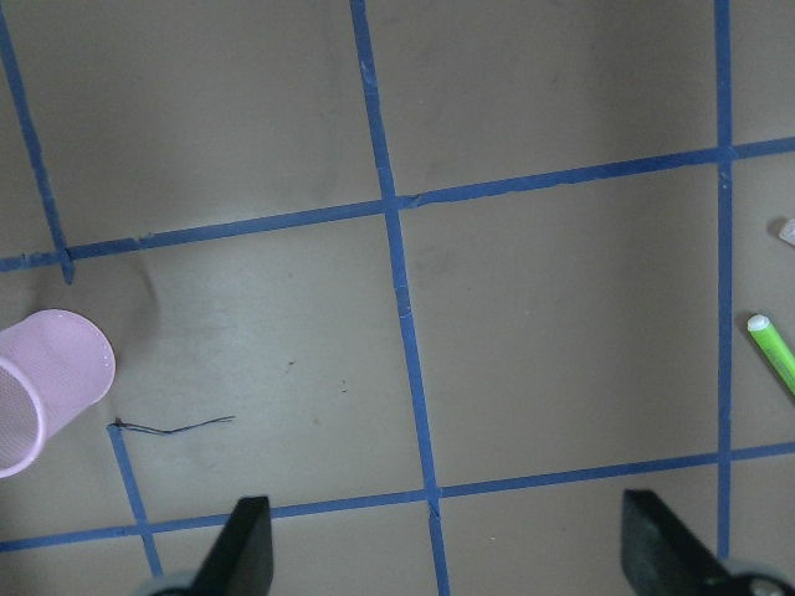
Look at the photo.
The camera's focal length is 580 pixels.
Q: How should I move — left/right, up/down — so the gripper aims at the green pen, in cm?
A: Centering the claw on the green pen means moving it 25.5 centimeters right and 0.3 centimeters up.
Q: Quick one: depth of the green pen, in cm?
A: The distance between the lens and the green pen is 42.4 centimeters.
